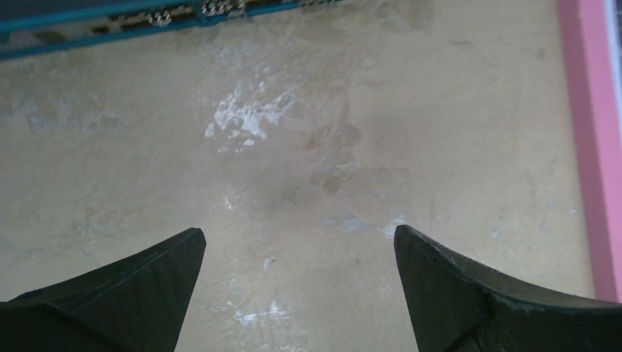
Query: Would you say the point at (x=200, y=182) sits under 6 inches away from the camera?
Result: No.
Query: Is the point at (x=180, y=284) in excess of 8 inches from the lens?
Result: No.
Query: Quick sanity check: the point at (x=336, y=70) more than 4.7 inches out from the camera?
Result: Yes.
